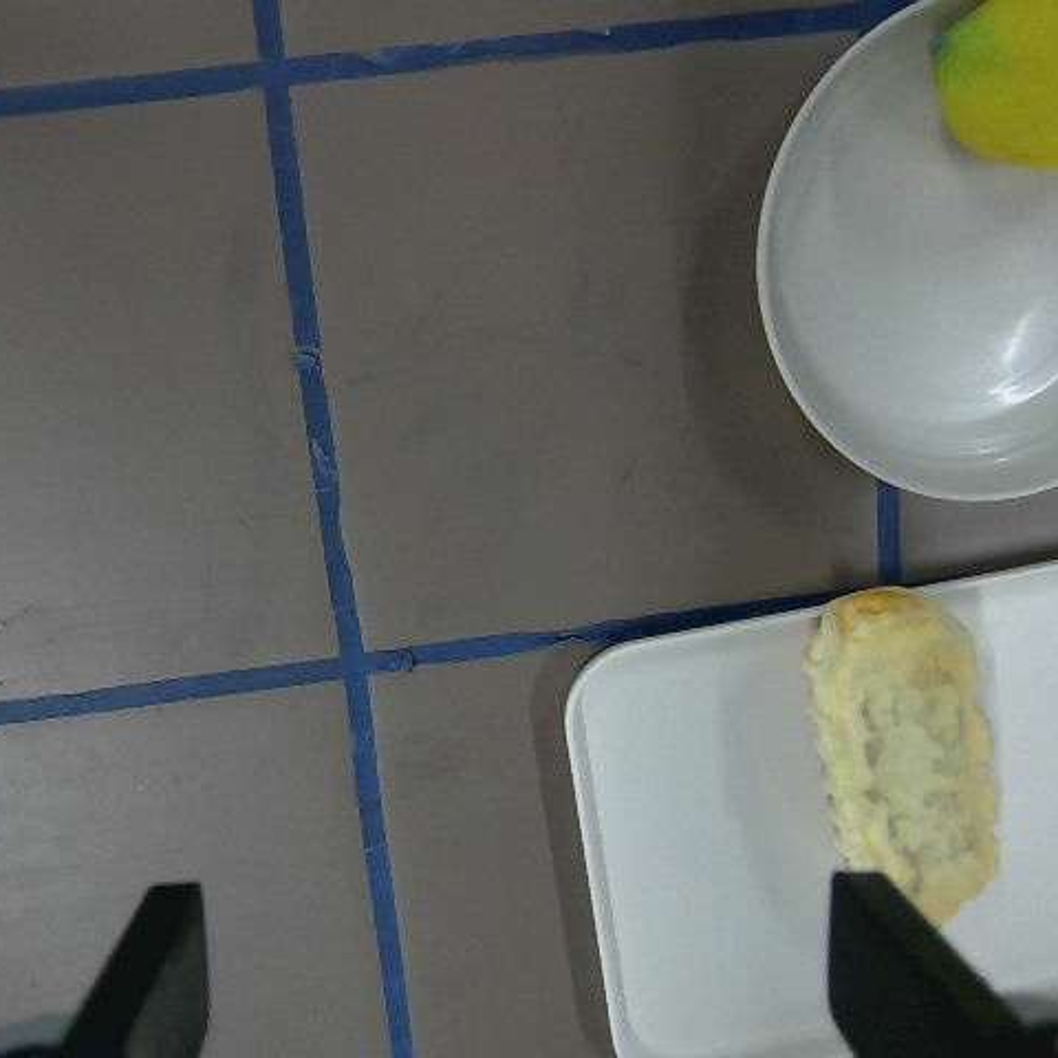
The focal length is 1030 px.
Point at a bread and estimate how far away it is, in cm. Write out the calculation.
Pixel: (902, 728)
Edges: (825, 771), (989, 740)
Size in pixels = √((989 - 825)² + (771 - 740)²) = 167 px
True size ≈ 6.8 cm
Depth = focal length · true size / size in pixels = 1030 · 6.8 / 167 = 41.9 cm
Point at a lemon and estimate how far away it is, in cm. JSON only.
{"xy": [1034, 76], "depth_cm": 36.0}
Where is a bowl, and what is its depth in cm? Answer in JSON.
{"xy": [946, 292], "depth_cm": 42.7}
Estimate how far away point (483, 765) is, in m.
0.45
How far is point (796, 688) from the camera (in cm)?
45.6
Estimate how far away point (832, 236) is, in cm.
41.8
